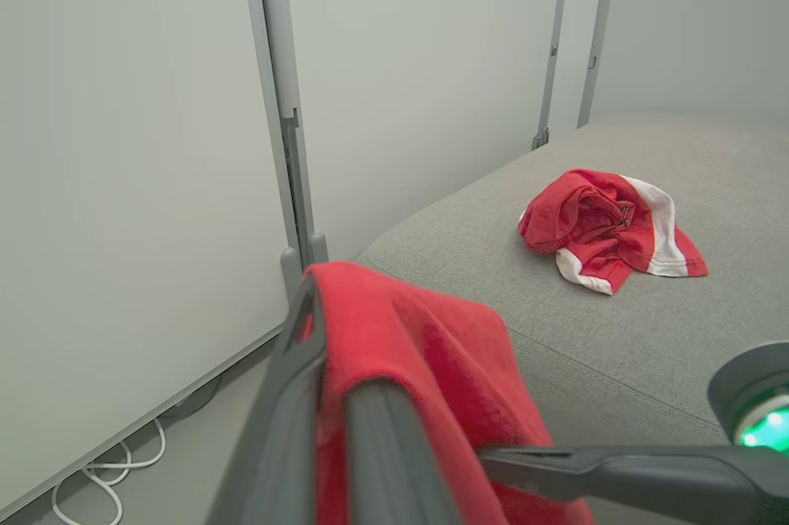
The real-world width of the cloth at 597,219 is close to 0.164 metres.
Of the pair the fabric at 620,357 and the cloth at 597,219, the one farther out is the cloth.
